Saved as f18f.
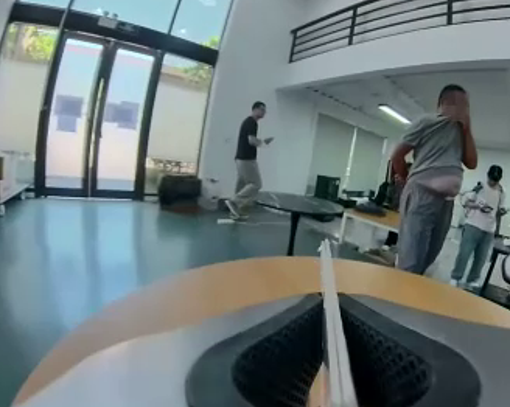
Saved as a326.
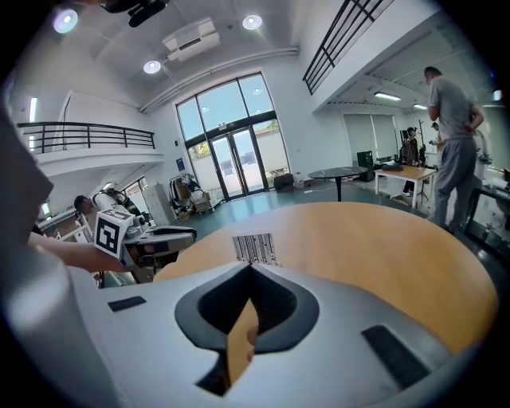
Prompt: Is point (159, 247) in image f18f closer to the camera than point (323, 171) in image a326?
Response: no

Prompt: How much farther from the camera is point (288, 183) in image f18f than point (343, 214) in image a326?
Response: 4.28 metres

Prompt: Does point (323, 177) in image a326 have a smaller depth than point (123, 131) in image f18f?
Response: yes

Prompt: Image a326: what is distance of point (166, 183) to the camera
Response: 4.00 metres

